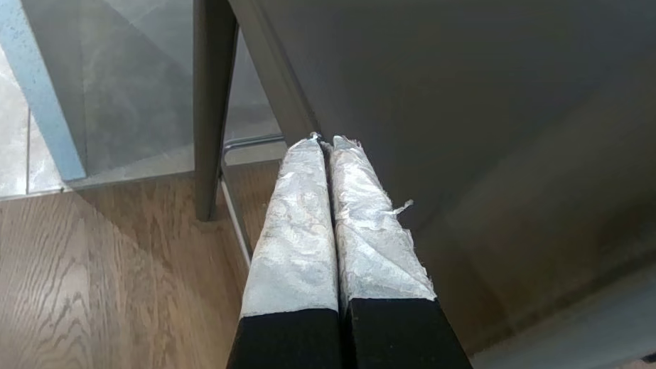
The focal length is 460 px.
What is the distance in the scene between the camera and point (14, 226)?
0.735 meters

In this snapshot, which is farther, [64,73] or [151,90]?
[151,90]

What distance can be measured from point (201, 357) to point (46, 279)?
0.932ft

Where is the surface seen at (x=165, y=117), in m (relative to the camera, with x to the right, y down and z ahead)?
(-0.338, -0.139, 0.921)

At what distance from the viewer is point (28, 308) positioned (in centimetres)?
67.6

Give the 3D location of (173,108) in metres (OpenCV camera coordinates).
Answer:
(-0.328, -0.161, 0.939)

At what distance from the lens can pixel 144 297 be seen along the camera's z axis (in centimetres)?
72.9

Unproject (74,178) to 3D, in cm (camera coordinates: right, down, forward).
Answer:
(-46.7, -1.1, 80.1)

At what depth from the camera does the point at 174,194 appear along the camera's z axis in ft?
2.746

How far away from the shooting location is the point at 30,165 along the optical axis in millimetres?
808

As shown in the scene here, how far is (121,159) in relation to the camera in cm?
84.1

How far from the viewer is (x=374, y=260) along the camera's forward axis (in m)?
0.096

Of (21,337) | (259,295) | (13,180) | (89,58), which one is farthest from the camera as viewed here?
(89,58)

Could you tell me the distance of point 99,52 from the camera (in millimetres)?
962

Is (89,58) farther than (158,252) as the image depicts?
Yes

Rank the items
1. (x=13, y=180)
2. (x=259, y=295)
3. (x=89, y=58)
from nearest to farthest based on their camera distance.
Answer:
(x=259, y=295) → (x=13, y=180) → (x=89, y=58)

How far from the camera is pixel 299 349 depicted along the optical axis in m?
0.078

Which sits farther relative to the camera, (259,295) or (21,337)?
(21,337)

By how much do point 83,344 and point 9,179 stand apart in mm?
348

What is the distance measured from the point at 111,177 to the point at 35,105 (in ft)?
0.700

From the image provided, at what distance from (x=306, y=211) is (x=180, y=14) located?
1123mm

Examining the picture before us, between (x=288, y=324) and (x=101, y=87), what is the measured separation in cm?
98.1

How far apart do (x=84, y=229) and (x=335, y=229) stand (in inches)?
30.94
